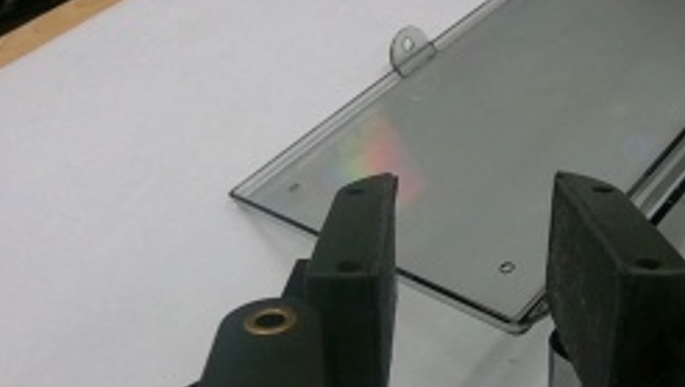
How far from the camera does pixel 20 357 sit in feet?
0.598

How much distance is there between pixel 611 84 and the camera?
8.35 inches

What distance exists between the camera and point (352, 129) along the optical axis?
0.732 feet

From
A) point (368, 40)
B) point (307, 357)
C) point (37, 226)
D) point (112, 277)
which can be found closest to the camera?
point (307, 357)

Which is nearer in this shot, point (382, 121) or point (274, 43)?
point (382, 121)

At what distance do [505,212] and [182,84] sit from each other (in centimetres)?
15.1

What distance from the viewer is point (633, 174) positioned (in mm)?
178

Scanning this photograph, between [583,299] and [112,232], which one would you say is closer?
[583,299]

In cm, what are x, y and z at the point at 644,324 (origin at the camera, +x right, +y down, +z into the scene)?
(3.8, 1.7, 7.1)

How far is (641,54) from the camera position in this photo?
222 mm

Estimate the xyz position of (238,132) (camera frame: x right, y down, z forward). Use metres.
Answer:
(-0.038, -0.023, 0.235)

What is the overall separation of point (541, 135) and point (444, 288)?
0.071 m

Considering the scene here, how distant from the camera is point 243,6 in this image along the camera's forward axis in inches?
11.89

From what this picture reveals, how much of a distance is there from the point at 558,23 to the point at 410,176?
0.105 meters

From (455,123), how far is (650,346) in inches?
5.88

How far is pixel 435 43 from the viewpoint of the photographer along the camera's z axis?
253 millimetres

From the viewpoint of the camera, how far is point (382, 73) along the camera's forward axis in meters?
0.245

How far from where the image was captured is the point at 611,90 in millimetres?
210

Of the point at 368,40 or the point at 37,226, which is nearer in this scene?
the point at 37,226

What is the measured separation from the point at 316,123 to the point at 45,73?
5.31 inches

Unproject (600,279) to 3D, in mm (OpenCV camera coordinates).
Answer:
(35, 12, 77)

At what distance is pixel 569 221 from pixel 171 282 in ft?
0.438

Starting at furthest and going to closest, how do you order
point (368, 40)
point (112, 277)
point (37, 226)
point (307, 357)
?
point (368, 40)
point (37, 226)
point (112, 277)
point (307, 357)
